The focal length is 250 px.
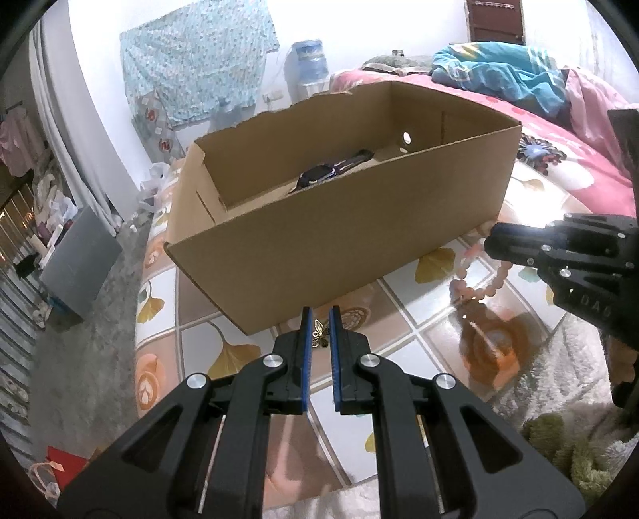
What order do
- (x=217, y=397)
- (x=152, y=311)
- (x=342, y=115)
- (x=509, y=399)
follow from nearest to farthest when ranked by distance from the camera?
(x=217, y=397)
(x=509, y=399)
(x=152, y=311)
(x=342, y=115)

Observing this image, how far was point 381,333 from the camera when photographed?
0.578 feet

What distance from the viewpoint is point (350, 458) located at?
118 mm

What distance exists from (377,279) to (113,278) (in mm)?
1523

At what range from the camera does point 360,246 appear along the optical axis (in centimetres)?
16.4

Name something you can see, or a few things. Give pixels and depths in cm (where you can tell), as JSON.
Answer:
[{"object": "dark watch", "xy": [319, 176]}, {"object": "small gold butterfly ornament", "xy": [319, 332], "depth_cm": 17.8}, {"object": "bracelet", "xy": [475, 275]}, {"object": "shaggy rug", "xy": [559, 399]}, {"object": "open cardboard box", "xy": [360, 254], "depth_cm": 17.0}, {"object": "grey bin", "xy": [80, 271]}]

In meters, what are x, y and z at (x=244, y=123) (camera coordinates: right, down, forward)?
(-0.098, -0.164, 0.266)

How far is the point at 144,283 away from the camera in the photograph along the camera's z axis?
0.863 ft

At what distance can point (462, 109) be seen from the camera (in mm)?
205

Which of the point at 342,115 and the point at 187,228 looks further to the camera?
the point at 342,115

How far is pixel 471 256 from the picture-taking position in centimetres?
16.0

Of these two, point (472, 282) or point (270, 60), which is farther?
point (270, 60)

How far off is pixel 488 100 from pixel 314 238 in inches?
27.30

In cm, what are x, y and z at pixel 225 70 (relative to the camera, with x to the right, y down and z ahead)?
(-79.4, -151.6, 149.1)

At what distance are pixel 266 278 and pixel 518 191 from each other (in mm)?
311

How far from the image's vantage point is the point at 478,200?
0.608 ft

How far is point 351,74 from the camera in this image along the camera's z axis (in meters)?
0.757

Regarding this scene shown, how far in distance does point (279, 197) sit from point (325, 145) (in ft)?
0.329
